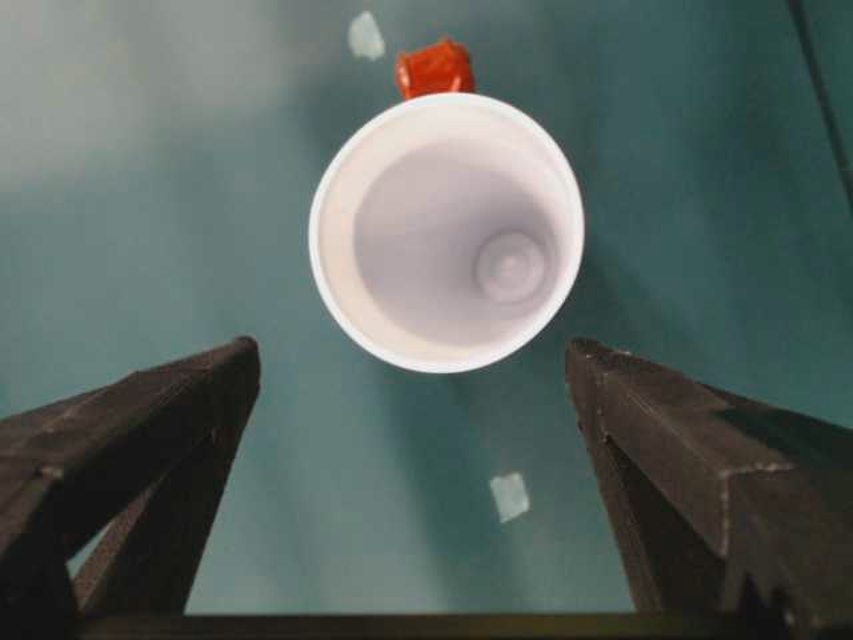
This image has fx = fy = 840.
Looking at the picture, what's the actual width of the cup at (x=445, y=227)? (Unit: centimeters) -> 7.7 cm
